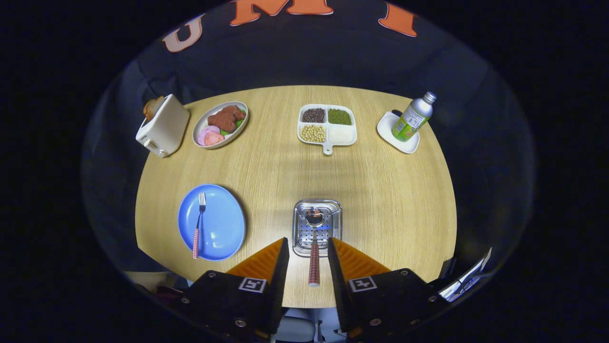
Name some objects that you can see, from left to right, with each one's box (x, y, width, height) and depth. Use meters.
blue plate: [177, 184, 68, 77]; 0.294 m
brown fried meat: [208, 105, 37, 28]; 0.386 m
white divided plate: [297, 104, 60, 51]; 0.354 m
white divided plate: [377, 111, 43, 43]; 0.392 m
green and silver bottle: [392, 92, 44, 49]; 0.249 m

